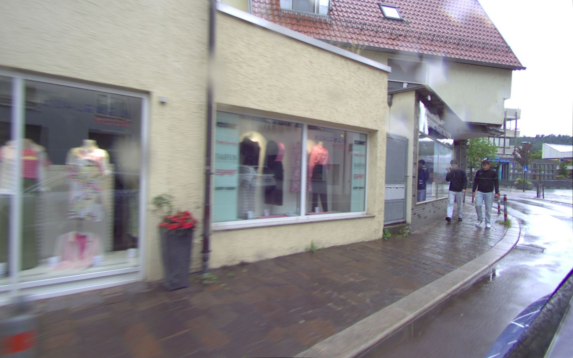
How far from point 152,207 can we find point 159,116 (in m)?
1.14

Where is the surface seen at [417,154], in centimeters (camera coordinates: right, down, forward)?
(338, -51, 744)

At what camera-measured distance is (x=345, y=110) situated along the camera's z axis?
18.9 feet

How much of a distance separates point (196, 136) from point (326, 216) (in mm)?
2915

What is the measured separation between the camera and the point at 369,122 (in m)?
6.19

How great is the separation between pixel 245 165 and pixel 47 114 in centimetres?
414

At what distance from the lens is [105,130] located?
5.63 m

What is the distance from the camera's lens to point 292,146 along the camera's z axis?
622cm

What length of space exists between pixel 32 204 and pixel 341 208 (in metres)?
5.64

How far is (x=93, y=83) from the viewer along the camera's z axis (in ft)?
11.5

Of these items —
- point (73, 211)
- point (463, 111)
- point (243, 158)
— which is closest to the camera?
point (73, 211)

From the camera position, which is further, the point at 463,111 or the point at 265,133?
the point at 463,111

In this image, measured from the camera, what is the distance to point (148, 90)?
3807 millimetres

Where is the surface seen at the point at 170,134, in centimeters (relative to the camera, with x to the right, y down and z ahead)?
(-149, -53, 394)

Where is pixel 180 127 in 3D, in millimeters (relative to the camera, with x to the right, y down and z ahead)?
(-1392, -628, 4020)

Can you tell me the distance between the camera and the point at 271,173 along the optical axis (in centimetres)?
563

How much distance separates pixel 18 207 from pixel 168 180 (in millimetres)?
1668

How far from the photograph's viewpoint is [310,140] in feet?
21.3

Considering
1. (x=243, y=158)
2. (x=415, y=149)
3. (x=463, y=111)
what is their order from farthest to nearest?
(x=463, y=111) → (x=415, y=149) → (x=243, y=158)

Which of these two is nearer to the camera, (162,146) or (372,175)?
(162,146)

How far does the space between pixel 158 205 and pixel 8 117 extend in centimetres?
541

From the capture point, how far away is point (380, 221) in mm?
6445

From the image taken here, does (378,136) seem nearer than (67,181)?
No
